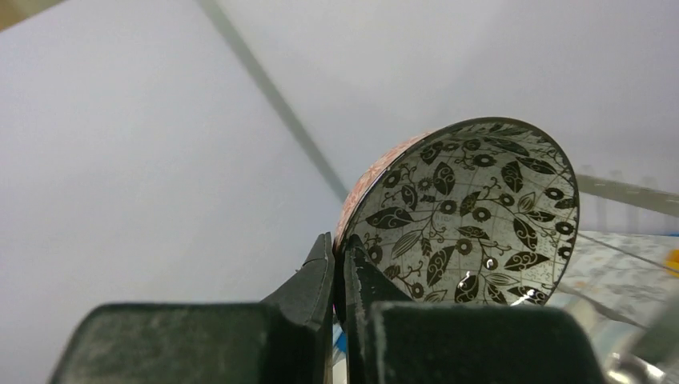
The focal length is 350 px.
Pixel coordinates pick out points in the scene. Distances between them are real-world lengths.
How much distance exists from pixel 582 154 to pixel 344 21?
0.510m

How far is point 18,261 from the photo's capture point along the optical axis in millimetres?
638

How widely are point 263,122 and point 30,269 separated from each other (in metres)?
0.582

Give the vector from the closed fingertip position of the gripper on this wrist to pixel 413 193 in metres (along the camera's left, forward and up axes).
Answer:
(-0.037, 0.027, 0.020)

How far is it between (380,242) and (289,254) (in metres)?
0.888

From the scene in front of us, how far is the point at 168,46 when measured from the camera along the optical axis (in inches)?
30.15

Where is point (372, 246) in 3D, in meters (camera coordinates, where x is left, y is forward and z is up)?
(-0.015, 0.172, -0.025)

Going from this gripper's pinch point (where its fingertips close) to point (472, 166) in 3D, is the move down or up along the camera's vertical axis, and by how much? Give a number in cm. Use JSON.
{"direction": "up", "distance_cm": 3.3}

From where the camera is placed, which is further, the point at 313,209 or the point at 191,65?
the point at 313,209

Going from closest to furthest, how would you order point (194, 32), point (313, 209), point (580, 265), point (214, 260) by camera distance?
point (580, 265) < point (194, 32) < point (214, 260) < point (313, 209)

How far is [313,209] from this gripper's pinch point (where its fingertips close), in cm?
93.1

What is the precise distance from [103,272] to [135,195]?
0.175 metres

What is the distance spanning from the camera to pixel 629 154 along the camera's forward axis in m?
0.593

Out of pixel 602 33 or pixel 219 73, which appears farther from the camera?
pixel 219 73

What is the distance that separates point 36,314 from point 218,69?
63.9cm

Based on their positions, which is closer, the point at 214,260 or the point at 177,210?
the point at 177,210

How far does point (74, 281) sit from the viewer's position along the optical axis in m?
0.698

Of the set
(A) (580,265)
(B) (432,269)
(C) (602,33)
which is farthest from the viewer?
(A) (580,265)

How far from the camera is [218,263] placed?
89.6 centimetres

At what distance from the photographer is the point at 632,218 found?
673mm

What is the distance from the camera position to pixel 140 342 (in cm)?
3.2

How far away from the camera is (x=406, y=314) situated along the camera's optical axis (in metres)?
0.033

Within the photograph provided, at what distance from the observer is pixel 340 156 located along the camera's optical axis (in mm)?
984

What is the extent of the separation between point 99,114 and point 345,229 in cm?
77.9

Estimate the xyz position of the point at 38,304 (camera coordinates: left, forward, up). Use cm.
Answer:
(59.1, 66.6, -21.1)

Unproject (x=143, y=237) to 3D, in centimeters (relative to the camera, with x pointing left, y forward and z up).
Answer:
(44.9, 77.6, -9.3)

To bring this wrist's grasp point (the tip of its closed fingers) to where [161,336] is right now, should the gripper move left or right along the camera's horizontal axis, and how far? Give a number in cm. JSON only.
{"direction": "left", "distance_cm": 1.6}
